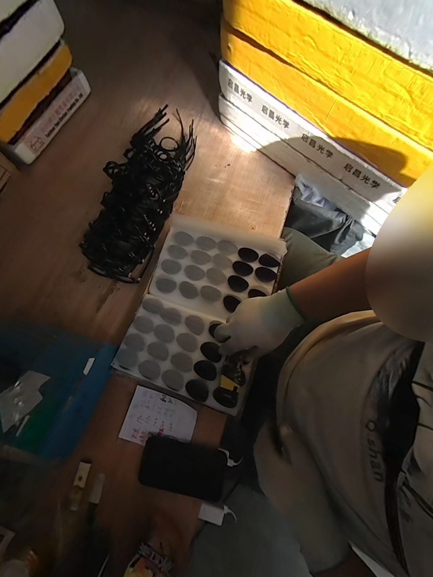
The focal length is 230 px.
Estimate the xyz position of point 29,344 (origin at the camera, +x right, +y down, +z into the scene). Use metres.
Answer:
(-0.356, 0.107, 0.437)

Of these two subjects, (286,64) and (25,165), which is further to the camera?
(25,165)

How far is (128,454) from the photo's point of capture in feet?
1.538

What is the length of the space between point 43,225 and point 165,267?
391mm

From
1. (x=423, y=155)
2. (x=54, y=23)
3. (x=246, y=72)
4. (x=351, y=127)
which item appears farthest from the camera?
(x=54, y=23)

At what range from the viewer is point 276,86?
509mm

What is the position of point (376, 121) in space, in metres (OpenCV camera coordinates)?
(0.288, -0.302, 0.413)

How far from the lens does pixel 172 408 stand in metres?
0.486

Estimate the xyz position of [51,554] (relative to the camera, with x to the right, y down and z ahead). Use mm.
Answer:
(-285, 458, 396)

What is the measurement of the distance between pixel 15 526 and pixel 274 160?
1.020 meters

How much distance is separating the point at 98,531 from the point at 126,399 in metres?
0.224

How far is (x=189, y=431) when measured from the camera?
0.471 m

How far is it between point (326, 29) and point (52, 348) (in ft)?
2.398

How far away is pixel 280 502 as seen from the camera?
0.308 m

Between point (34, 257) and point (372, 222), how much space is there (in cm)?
87.9

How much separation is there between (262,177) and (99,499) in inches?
33.58

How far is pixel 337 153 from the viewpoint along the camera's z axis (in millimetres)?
510

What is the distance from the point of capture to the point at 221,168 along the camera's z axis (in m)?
0.687

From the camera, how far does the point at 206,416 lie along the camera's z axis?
1.514ft

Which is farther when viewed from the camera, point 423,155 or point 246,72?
point 246,72

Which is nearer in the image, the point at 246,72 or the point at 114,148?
the point at 246,72

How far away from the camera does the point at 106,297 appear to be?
575 millimetres

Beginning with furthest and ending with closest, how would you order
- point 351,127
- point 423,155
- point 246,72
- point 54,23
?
point 54,23, point 246,72, point 351,127, point 423,155
